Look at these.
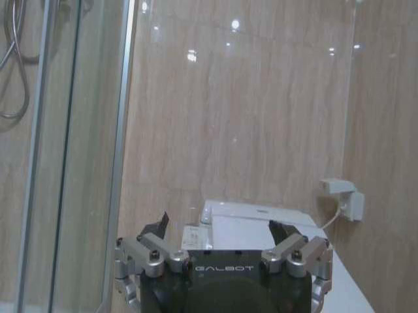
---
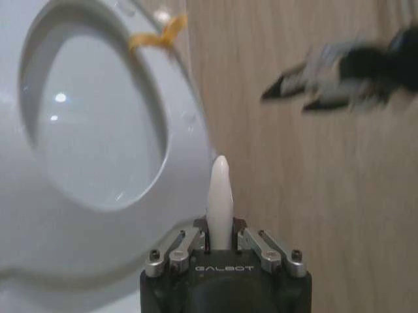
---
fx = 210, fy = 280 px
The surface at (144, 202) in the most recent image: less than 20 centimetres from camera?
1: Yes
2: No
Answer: 2
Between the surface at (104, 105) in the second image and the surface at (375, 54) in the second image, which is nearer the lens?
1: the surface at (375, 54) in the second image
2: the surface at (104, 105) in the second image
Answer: 1
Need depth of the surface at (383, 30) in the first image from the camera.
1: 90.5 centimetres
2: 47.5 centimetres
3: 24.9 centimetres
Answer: 1
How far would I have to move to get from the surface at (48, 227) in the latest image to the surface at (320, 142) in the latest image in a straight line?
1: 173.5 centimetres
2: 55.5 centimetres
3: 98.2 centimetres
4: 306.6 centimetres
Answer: 2
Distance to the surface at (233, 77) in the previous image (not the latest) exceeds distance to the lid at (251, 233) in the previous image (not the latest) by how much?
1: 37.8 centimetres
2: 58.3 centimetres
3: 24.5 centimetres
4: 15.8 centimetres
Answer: 1
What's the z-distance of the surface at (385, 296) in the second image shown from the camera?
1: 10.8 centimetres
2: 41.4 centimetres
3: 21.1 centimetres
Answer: 2
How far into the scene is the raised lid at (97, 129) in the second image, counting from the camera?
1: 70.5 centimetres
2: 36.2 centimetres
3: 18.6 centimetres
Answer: 2
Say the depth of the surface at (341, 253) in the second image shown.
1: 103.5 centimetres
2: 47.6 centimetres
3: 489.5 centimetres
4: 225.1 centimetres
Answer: 2
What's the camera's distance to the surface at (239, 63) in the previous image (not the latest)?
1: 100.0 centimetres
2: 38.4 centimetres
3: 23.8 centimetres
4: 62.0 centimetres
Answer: 1
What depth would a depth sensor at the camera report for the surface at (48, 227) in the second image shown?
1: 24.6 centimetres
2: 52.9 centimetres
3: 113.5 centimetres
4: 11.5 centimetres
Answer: 1
